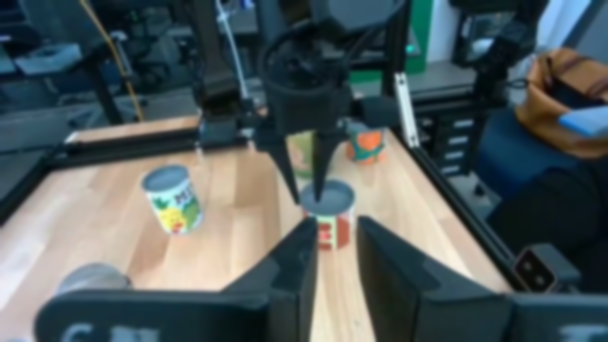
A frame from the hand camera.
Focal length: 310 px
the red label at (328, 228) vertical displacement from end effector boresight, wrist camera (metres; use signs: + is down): 0.12
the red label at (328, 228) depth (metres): 0.34
